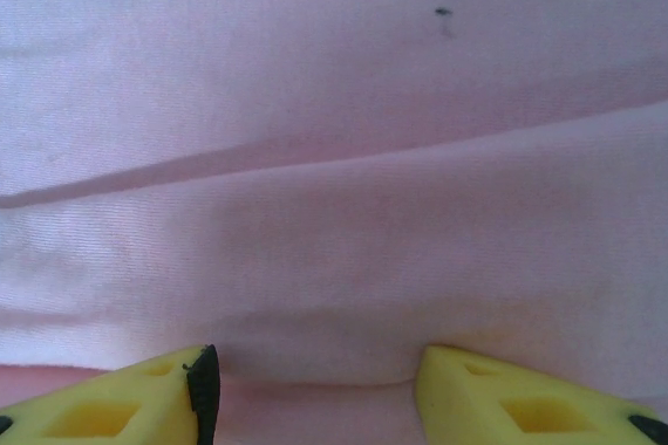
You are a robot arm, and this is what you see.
> What's the image-vertical offset of the cloth at 318,143 from the gripper's line in the wrist camera in cm? Roughly is fine.
up by 4
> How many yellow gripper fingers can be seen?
Two yellow gripper fingers can be seen.
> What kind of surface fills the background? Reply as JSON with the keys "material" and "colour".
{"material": "fabric", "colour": "pale pink"}
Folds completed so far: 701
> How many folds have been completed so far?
701 folds
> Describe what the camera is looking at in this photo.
The view is filled by pale pink fabric with a long fold running across it and a small dark spot near the top. Two yellow gripper fingers reach in from the bottom corners, and the left one has a black piece at its tip.
